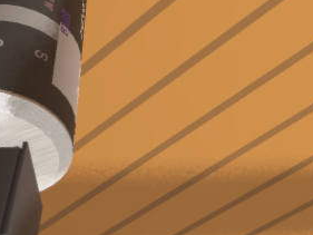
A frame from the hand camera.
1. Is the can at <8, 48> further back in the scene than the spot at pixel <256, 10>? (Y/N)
N
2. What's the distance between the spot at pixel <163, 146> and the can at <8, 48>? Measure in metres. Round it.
~0.22 m
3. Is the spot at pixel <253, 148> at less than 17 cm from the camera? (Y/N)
N
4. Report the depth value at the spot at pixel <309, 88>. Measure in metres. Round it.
~0.37 m
